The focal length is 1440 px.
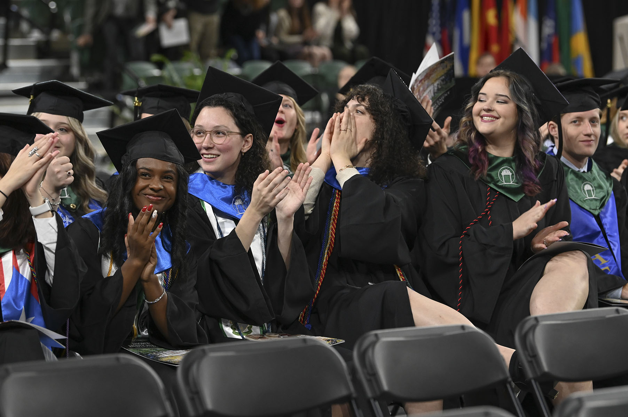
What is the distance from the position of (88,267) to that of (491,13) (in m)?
18.6

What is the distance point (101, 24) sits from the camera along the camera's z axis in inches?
741

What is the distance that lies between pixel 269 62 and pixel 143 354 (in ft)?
50.1

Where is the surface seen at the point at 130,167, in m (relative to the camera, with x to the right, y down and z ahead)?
(-0.78, -0.17, 6.11)

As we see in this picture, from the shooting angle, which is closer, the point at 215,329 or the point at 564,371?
the point at 564,371

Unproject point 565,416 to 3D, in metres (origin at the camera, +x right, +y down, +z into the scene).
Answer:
(0.63, 0.52, 3.61)

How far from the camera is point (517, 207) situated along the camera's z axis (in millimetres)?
7578

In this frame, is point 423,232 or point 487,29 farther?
point 487,29

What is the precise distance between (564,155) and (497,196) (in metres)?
1.50

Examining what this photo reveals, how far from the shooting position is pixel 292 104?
9250 millimetres

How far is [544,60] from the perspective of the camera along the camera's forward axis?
79.1 ft

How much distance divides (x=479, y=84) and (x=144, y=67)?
10.7 metres

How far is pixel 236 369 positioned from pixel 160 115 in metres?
2.37

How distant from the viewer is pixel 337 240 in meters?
7.20

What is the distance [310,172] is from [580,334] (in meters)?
2.77

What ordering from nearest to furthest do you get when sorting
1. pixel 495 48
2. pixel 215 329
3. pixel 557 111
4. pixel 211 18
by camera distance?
pixel 215 329
pixel 557 111
pixel 211 18
pixel 495 48

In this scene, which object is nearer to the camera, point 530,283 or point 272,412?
point 272,412

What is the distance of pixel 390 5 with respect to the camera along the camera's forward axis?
82.9ft

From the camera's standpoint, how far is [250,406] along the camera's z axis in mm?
4070

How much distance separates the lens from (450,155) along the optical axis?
7.87 metres

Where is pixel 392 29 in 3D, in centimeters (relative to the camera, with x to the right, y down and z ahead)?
(138, -314, 2525)

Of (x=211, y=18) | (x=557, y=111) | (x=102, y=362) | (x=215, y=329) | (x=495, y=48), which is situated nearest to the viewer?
(x=102, y=362)

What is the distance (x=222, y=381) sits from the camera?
13.3 ft
